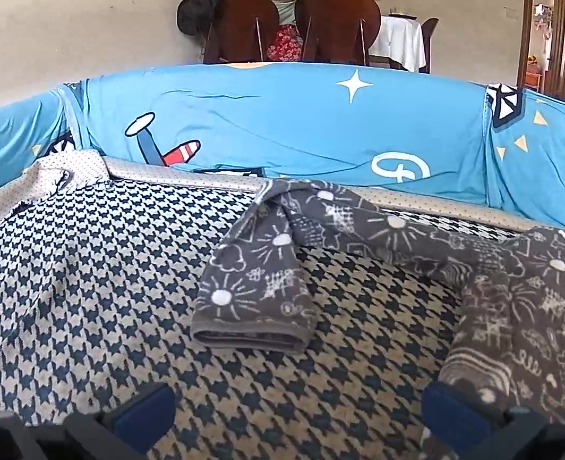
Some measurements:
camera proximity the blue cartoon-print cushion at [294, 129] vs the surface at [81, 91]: the blue cartoon-print cushion at [294, 129]
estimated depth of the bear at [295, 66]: bear not visible
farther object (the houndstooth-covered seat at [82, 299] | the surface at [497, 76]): the surface at [497, 76]
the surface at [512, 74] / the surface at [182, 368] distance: 441 cm
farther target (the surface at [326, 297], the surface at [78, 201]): the surface at [78, 201]
